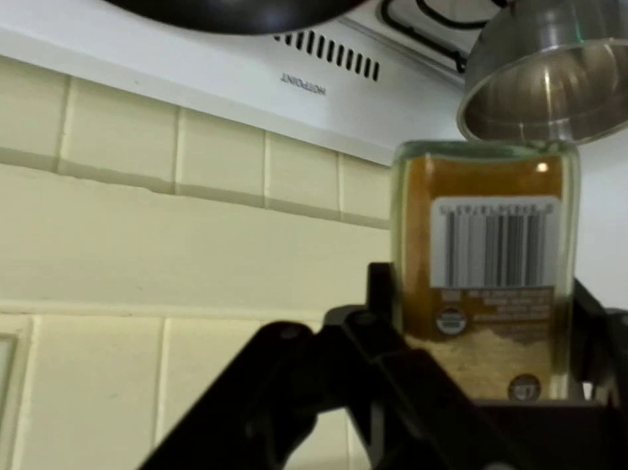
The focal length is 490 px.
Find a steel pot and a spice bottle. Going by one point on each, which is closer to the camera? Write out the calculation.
Steel pot: pixel (571, 70), depth ~ 43.9 cm
Spice bottle: pixel (485, 194), depth ~ 13.3 cm
Compare the depths: 13.3 < 43.9
Closer to the camera: spice bottle
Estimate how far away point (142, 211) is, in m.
0.373
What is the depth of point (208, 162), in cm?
43.3
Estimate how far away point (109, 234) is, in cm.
35.5
